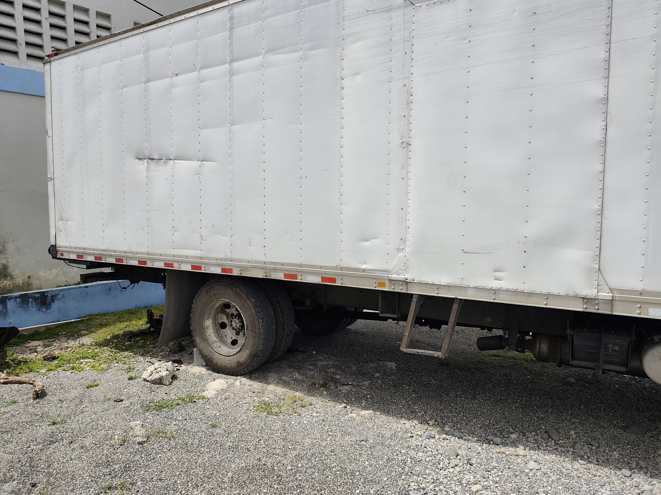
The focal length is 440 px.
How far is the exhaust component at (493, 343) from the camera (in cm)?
403.6
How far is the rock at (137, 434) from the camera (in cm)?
316.8
